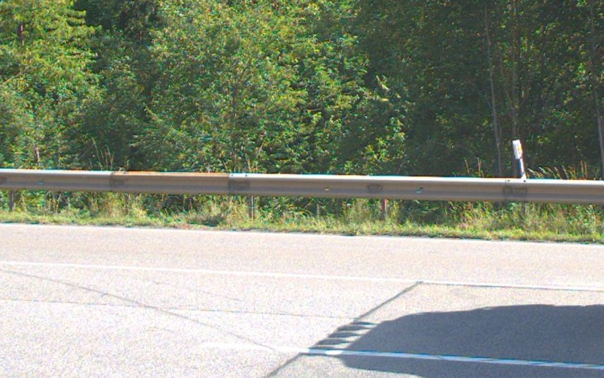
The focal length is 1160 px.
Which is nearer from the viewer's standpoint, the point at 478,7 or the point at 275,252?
the point at 275,252

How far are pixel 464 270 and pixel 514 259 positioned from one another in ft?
3.43

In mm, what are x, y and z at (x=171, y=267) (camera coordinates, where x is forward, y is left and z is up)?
(12215, 1358, -771)

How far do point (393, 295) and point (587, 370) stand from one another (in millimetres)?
3403

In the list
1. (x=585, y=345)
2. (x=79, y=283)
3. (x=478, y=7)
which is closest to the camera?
(x=585, y=345)

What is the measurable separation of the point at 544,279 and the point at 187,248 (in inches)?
180

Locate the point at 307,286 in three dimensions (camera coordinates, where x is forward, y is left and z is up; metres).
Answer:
(10.90, -0.06, -0.87)

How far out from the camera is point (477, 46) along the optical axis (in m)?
20.6

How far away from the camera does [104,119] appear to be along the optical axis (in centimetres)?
2627

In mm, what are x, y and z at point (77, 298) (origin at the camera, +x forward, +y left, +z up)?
(10143, 1933, -895)

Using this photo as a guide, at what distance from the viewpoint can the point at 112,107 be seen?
25.5m

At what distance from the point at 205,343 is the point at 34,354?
3.72ft

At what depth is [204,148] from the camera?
87.0 ft

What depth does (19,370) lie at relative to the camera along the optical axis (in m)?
7.33

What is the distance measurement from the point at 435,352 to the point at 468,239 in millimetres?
7170

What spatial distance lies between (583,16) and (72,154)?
11.6 meters

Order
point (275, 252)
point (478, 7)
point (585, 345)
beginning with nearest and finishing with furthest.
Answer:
point (585, 345) < point (275, 252) < point (478, 7)

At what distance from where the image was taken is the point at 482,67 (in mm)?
20973

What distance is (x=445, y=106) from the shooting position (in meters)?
21.0

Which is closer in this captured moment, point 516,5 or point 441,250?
point 441,250

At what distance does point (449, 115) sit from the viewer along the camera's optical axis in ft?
75.5

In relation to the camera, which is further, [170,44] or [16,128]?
[170,44]

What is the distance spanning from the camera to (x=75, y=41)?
29888 millimetres
